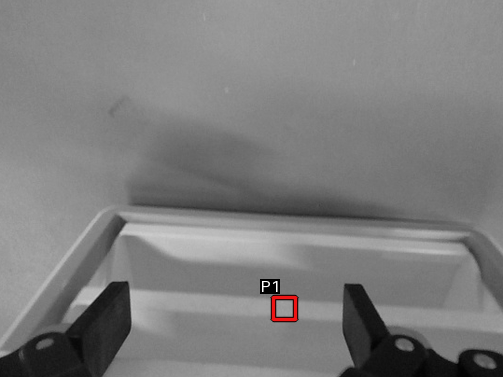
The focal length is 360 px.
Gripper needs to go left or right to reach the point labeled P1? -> Right.
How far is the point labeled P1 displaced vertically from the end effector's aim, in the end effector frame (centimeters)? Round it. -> Down: 2 cm.
